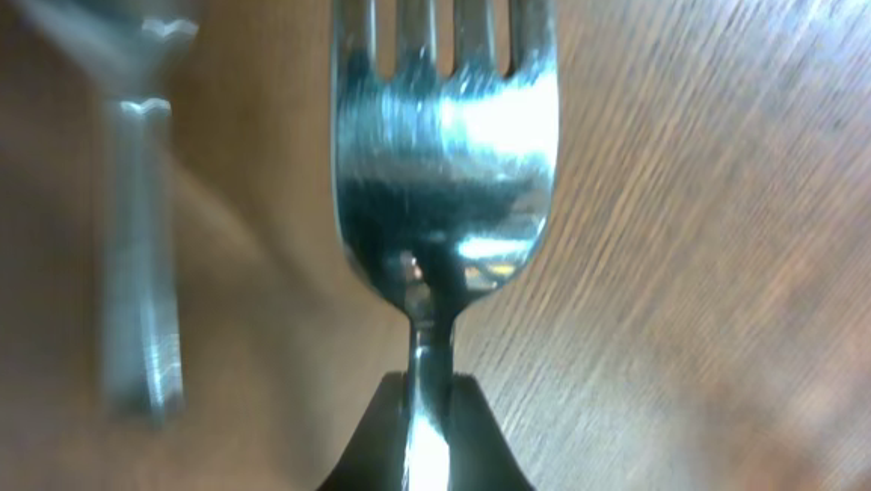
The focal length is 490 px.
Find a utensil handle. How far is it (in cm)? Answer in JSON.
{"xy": [139, 311], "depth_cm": 14.2}
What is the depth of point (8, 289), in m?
0.137
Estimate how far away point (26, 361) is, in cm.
15.0
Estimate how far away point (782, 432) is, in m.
0.176
